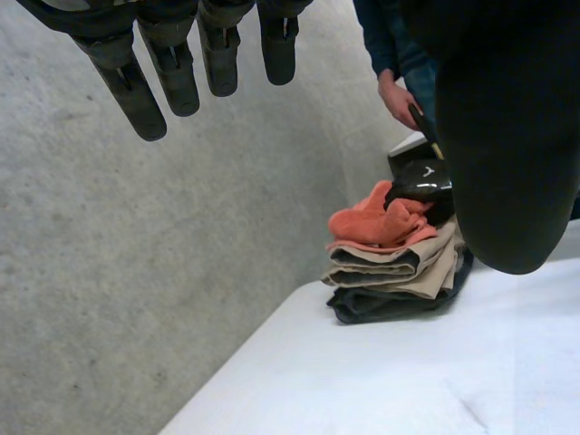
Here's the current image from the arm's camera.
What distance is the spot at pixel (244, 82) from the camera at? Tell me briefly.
Approximately 1054mm.

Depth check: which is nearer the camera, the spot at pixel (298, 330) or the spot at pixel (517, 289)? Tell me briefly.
Pretty sure it's the spot at pixel (517, 289).

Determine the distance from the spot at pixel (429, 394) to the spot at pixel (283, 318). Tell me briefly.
456mm

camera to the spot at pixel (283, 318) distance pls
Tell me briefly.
Estimated at 816mm.

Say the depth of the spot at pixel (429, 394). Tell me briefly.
Somewhere near 396mm.

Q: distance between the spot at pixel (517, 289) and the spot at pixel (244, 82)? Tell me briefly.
It comes to 882mm.

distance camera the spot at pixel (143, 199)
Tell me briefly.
Looks like 709mm.

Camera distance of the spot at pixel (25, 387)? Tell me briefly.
Around 496mm.

